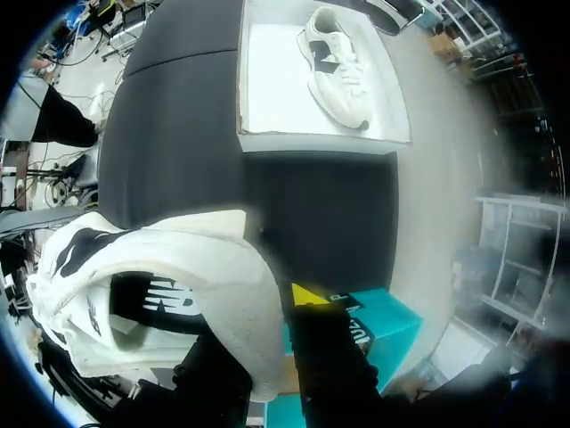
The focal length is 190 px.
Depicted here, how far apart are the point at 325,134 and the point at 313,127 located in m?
0.104

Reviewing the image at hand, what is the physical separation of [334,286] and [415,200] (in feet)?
0.845

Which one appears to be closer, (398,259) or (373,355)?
(373,355)

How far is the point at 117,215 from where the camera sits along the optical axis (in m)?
0.304

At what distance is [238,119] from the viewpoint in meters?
0.221

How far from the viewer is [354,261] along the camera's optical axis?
1.195ft

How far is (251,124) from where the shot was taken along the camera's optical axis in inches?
12.49

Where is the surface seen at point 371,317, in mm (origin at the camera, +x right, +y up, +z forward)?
(163, -180, 266)

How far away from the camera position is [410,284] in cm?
33.7

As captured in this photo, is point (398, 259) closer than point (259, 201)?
No

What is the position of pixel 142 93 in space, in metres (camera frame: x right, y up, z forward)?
(-0.322, 0.286, 0.282)

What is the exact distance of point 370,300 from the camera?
33.1 centimetres

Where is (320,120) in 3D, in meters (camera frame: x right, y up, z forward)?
(0.079, 0.183, 0.327)

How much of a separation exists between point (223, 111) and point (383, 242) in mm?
426

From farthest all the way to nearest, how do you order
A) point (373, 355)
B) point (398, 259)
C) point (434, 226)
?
point (398, 259) > point (434, 226) > point (373, 355)

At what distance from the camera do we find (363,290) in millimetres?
375

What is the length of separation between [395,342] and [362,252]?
0.202 m

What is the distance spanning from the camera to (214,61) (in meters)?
0.293

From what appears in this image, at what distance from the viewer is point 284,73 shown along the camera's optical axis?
0.310m

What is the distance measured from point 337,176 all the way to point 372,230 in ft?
0.448

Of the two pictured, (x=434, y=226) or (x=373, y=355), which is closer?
(x=373, y=355)

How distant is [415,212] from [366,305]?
0.725ft

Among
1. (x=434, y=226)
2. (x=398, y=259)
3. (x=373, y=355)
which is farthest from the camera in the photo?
(x=398, y=259)
